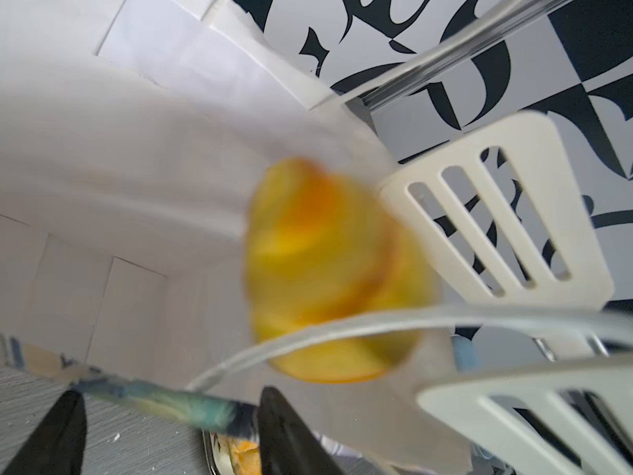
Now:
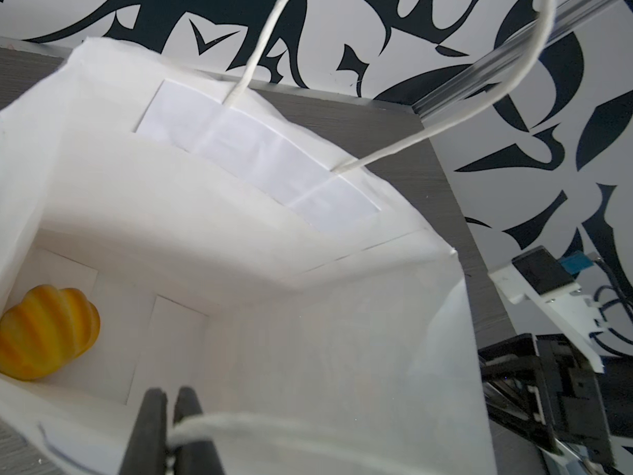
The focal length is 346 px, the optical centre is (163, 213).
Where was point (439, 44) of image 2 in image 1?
[393, 39]
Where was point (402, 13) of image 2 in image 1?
[364, 2]
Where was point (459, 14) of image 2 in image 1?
[413, 10]
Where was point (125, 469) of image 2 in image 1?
on the gripper
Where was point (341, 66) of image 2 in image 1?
[303, 50]
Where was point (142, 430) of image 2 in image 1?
on the gripper
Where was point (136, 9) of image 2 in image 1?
out of view
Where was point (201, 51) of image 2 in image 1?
hidden
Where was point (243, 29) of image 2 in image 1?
out of view
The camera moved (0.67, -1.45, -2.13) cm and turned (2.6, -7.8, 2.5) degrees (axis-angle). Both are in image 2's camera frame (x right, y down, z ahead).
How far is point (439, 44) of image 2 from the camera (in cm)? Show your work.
Match in image 1: (393, 39)
Lens distortion: small, but non-square pixels can throw off triangulation
Depth ≈ 62.5 cm
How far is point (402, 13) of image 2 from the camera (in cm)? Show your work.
Match in image 1: (364, 2)
Lens distortion: small, but non-square pixels can throw off triangulation
Depth ≈ 54.6 cm
